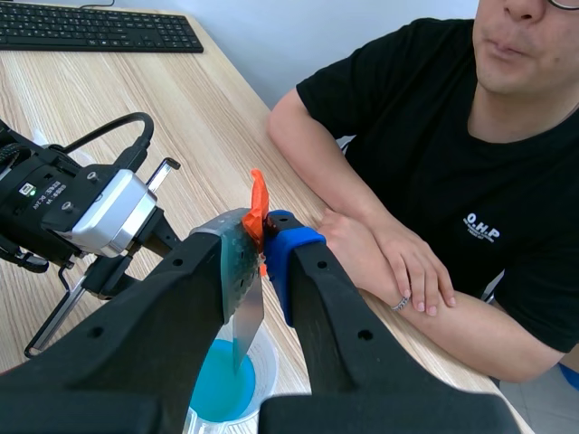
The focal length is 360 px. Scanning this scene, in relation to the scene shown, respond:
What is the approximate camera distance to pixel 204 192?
52.2 cm

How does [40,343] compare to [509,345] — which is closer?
[40,343]

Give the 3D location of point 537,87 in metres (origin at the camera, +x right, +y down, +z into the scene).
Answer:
(0.271, -0.143, 0.391)

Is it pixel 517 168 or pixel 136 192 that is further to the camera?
pixel 517 168

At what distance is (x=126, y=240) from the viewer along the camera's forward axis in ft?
0.64

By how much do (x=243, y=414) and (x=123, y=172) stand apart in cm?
25.3

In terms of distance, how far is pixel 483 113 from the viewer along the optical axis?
488mm

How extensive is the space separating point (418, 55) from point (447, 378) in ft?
1.50

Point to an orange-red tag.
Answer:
[259,201]

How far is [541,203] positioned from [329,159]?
30.4 cm

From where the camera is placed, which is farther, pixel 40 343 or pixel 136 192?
pixel 40 343

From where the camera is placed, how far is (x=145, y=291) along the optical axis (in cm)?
7.4

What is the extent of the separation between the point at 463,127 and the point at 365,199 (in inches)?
6.85

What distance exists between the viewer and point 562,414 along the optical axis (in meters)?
1.32

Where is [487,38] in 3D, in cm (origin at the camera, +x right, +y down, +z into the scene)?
(20.5, -18.8, 37.3)

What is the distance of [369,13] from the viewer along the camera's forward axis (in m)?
0.76

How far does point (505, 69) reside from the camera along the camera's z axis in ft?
1.26

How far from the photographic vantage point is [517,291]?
493 millimetres
